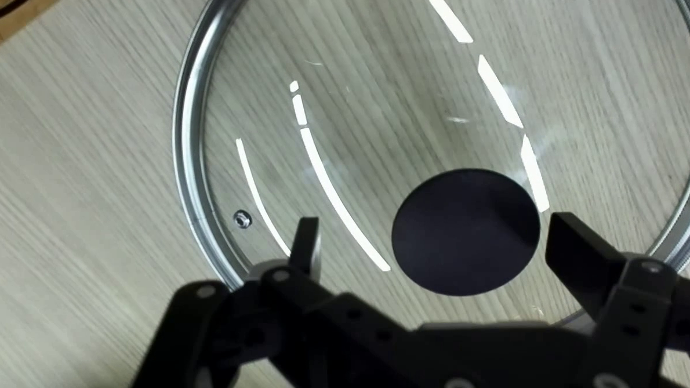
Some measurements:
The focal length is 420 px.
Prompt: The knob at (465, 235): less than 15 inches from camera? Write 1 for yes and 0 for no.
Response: 1

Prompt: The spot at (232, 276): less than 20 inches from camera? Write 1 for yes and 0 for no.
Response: 1

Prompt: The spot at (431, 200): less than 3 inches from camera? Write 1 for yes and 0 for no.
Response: 0

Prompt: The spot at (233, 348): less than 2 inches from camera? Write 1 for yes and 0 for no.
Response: 0

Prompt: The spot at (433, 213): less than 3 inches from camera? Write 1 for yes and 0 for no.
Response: 0

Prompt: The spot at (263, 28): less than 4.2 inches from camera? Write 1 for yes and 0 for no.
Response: 0

